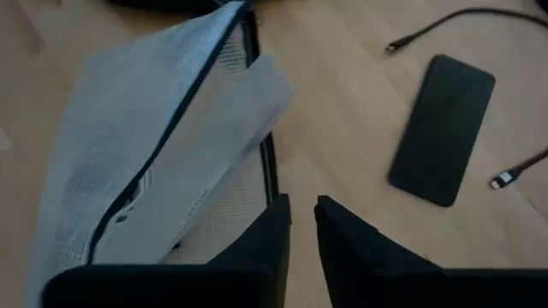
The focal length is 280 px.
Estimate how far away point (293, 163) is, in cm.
30.9
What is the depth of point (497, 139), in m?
0.318
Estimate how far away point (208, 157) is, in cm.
30.1
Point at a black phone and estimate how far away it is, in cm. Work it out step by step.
Location: (443, 128)
Endpoints: (409, 118), (474, 142)
Size in pixels = √((474 - 409)² + (142 - 118)²) = 69 px
Real size ≈ 7.7 cm
Distance = focal length × real size / size in pixels = 280 × 7.7 / 69 = 31.2 cm
